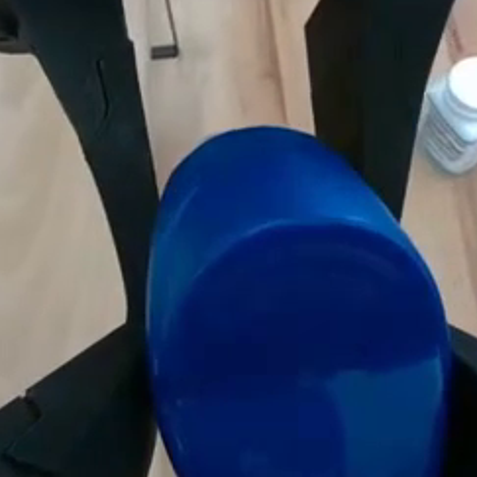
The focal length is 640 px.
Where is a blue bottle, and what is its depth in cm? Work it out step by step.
Pixel: (299, 330)
Edge pixels: (150, 350), (448, 350)
Apparent span = 448 - 150 = 298 px
Actual span ~ 3.8 cm
Depth = focal length * actual span / apparent span = 640 * 3.8 / 298 = 8.2 cm
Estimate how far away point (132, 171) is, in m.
0.107
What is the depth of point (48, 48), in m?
0.102
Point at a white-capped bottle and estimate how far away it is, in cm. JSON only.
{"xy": [468, 95], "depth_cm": 40.1}
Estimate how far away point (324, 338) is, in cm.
7.9
